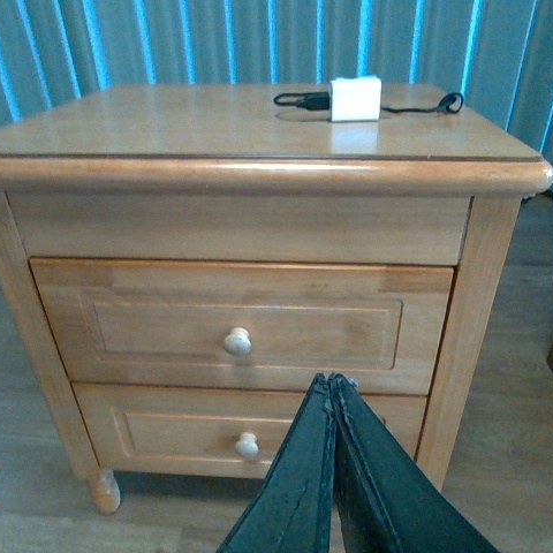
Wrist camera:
How far does the hand need to go straight ahead to be even with the round knob at [237, 345]?
Answer: 253 mm
How far does the hand need to go straight ahead to be even with the white charger block?
Answer: 386 mm
How far does the hand need to go straight ahead to be even with the wooden nightstand?
Answer: 276 mm
How far does the hand need to go straight ahead to be even with the drawer at [130, 322]?
Answer: 280 mm
By how much, and which way, is the white charger block off to the side of the gripper?
Answer: 61 mm right
If the gripper were to line up with the drawer at [130, 322], would it shift left or right?
Answer: left
Should the TCP slide left or right to align with the round knob at [237, 345]?
Answer: left
wrist camera vertical offset from the gripper's centerline to the white charger block
Answer: 5 mm up
